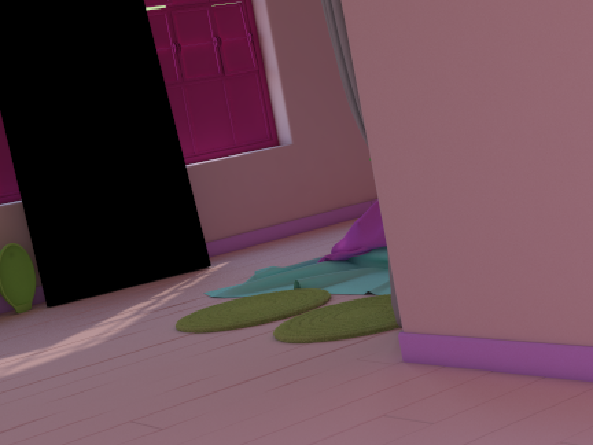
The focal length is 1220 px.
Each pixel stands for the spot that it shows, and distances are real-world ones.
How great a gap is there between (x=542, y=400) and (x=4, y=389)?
2.81m

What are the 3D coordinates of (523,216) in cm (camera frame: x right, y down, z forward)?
(73, -2, 388)

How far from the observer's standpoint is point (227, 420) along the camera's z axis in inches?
166

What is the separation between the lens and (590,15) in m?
3.47

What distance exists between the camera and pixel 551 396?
3.71 m

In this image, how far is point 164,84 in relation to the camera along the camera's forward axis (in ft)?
28.4

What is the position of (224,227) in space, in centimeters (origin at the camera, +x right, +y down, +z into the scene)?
(-54, 3, 933)

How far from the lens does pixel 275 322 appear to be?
234 inches

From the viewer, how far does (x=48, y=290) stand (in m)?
8.15

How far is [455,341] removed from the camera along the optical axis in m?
4.28

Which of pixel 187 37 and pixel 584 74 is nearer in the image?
pixel 584 74

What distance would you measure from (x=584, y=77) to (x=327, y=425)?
1355 millimetres

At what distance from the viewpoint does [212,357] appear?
538 cm

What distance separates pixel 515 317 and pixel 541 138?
641mm

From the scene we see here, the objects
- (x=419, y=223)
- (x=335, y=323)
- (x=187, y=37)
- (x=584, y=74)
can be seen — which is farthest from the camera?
(x=187, y=37)

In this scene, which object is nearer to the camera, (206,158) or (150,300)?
(150,300)

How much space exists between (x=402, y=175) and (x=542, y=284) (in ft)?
2.37

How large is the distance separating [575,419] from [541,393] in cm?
34

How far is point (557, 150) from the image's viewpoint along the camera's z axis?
12.1 ft

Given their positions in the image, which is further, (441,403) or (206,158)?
(206,158)

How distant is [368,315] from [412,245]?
1.15 meters

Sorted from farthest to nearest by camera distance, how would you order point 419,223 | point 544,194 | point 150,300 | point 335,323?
point 150,300 → point 335,323 → point 419,223 → point 544,194

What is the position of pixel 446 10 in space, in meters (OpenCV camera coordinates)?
(0.50, -0.70, 3.97)
